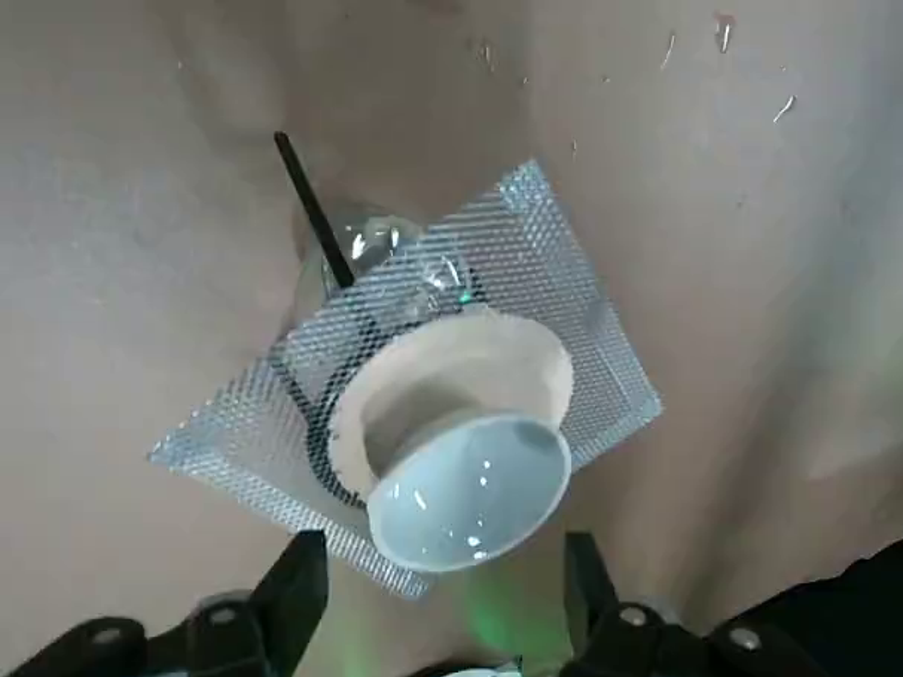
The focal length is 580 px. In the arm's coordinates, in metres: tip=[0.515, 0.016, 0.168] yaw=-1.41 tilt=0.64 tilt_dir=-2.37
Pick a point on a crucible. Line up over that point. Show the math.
Crucible: at (464, 484)
Going straight down, the gripper lands at: (424, 499)
Gap right in the picture ≈ 0.013 m
Gap up in the picture ≈ 0.001 m
Picture right, in the arm's axes = (cos(yaw), sin(yaw)) = (cos(-1.41), sin(-1.41)) = (0.160, -0.987)
Picture up, in the arm's axes = (-sin(yaw), cos(yaw)) = (0.987, 0.160)
Move = gap right × picture right + gap up × picture up = 0.013 × (0.160, -0.987) + 0.001 × (0.987, 0.160) = (0.003, -0.013) m
Goal = tip + move = (0.515, 0.016) + (0.003, -0.013) = (0.518, 0.003) m
Distance to move = √(0.003² + (-0.013)²) = 0.013 m
Lined up to begin with (within 0.02 m)? 0.013 < 0.02, so yes
